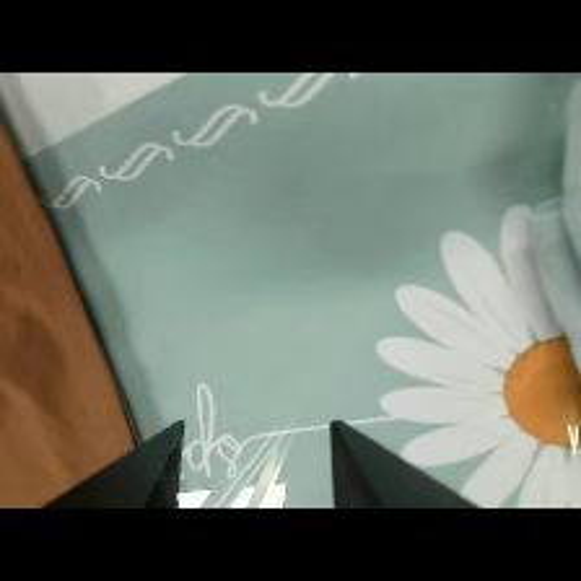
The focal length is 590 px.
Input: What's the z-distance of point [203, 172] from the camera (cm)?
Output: About 21.3 centimetres from the camera.
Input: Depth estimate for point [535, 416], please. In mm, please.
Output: Somewhere near 193 millimetres.
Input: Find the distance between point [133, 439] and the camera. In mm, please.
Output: Close to 273 millimetres.
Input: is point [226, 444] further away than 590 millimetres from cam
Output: No.
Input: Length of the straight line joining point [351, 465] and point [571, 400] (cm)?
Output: About 7.5 centimetres.
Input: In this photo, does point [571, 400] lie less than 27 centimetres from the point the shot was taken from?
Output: Yes.
